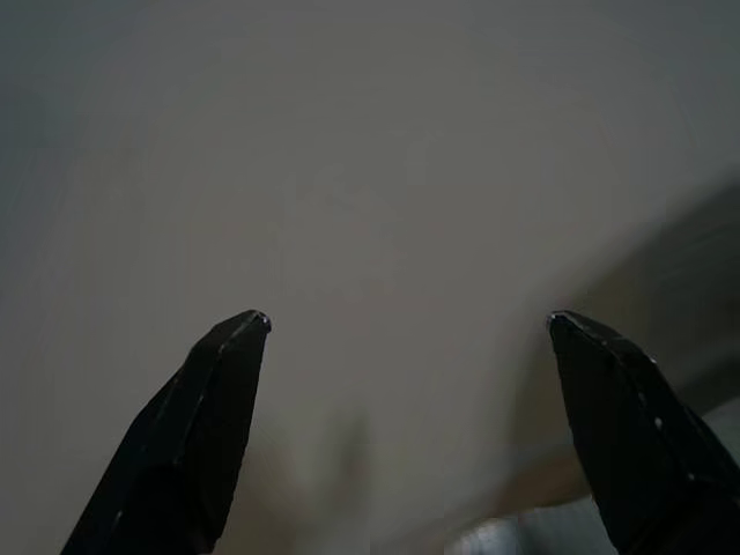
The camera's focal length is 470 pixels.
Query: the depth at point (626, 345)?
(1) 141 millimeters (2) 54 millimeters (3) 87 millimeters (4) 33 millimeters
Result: 3
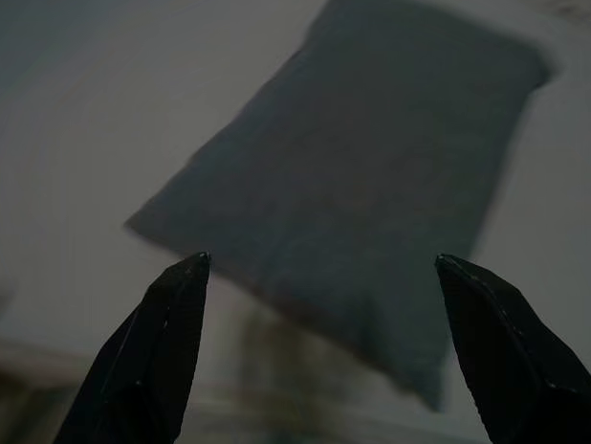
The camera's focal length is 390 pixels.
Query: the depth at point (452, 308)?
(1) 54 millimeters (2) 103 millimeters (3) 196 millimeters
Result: 2
